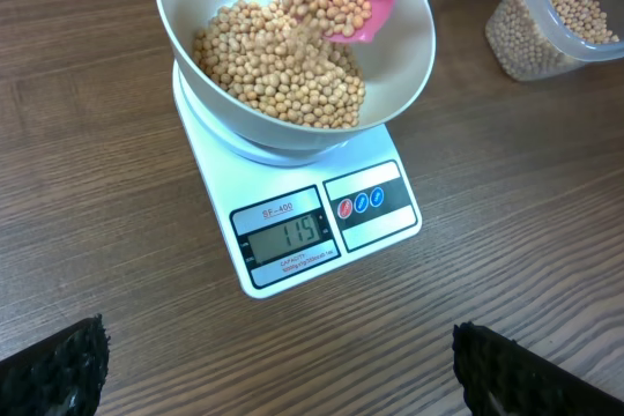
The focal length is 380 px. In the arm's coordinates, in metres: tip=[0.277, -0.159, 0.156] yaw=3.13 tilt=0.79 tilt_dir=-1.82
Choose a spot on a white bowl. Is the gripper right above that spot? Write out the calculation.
White bowl: at (395, 59)
Spot straight below the gripper: (229, 332)
Error right in the image ≈ 0.094 m
Error up in the image ≈ 0.177 m
Image right, in the arm's axes = (cos(yaw), sin(yaw)) = (cos(3.13), sin(3.13)) = (-1.000, 0.012)
Image up, in the arm's axes = (-sin(yaw), cos(yaw)) = (-0.012, -1.000)
Move = error right * image right + error up * image up = 0.094 * (-1.000, 0.012) + 0.177 * (-0.012, -1.000) = (-0.096, -0.176) m
Target = tip + move = (0.277, -0.159) + (-0.096, -0.176) = (0.181, -0.335) m
Distance to move = sqrt((-0.096)^2 + (-0.176)^2) = 0.200 m
Lined up (within 0.02 m)? 0.200 >= 0.02, so no
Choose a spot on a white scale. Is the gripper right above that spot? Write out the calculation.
White scale: at (316, 207)
Spot straight below the gripper: (229, 332)
Error right in the image ≈ 0.054 m
Error up in the image ≈ 0.086 m
Image right, in the arm's axes = (cos(yaw), sin(yaw)) = (cos(3.13), sin(3.13)) = (-1.000, 0.012)
Image up, in the arm's axes = (-sin(yaw), cos(yaw)) = (-0.012, -1.000)
Move = error right * image right + error up * image up = 0.054 * (-1.000, 0.012) + 0.086 * (-0.012, -1.000) = (-0.055, -0.085) m
Target = tip + move = (0.277, -0.159) + (-0.055, -0.085) = (0.222, -0.244) m
Distance to move = sqrt((-0.055)^2 + (-0.085)^2) = 0.101 m
Lined up (within 0.02 m)? 0.101 >= 0.02, so no
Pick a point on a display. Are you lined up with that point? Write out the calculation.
Display: at (274, 242)
Spot straight below the gripper: (229, 332)
Error right in the image ≈ 0.025 m
Error up in the image ≈ 0.059 m
Image right, in the arm's axes = (cos(yaw), sin(yaw)) = (cos(3.13), sin(3.13)) = (-1.000, 0.012)
Image up, in the arm's axes = (-sin(yaw), cos(yaw)) = (-0.012, -1.000)
Move = error right * image right + error up * image up = 0.025 * (-1.000, 0.012) + 0.059 * (-0.012, -1.000) = (-0.026, -0.059) m
Target = tip + move = (0.277, -0.159) + (-0.026, -0.059) = (0.251, -0.218) m
Distance to move = sqrt((-0.026)^2 + (-0.059)^2) = 0.064 m
Lined up (within 0.02 m)? 0.064 >= 0.02, so no
